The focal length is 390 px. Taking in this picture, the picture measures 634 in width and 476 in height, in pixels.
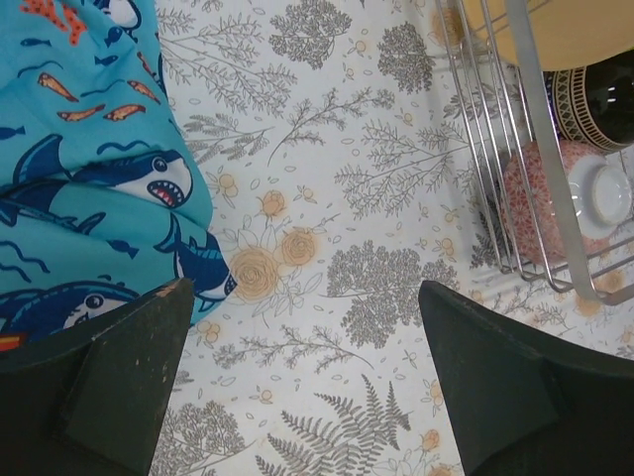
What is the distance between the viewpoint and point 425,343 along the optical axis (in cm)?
34.3

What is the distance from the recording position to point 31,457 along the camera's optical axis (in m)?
0.07

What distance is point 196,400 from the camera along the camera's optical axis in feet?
0.91

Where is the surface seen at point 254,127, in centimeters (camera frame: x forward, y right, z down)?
(29.4, -4.2, -8.6)

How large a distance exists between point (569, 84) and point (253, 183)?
28.8cm

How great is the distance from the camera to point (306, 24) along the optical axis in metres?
0.31

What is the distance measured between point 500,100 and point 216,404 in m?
0.37

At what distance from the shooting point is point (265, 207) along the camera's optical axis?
0.30m

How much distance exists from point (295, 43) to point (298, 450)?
321 millimetres

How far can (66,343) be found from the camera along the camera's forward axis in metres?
0.08

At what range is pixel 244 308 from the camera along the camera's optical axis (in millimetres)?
290

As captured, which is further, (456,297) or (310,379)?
(310,379)

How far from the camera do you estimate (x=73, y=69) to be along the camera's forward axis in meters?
0.23

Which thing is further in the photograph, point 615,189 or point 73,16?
point 615,189

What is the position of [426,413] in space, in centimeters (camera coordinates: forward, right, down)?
(34.3, 10.4, 15.2)

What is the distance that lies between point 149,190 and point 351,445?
25.3 cm

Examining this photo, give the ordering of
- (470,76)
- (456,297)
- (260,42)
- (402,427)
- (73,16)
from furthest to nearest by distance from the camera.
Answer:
(470,76) > (402,427) > (260,42) > (73,16) > (456,297)
